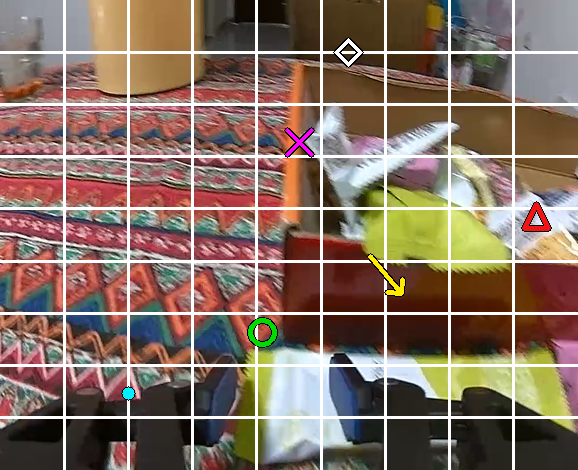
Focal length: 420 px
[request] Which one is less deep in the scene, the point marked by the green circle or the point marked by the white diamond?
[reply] The point marked by the green circle.
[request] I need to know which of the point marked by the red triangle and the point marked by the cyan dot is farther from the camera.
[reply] The point marked by the red triangle.
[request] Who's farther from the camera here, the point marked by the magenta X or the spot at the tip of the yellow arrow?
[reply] The point marked by the magenta X.
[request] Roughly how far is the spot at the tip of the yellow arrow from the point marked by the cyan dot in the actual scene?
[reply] 0.129 m.
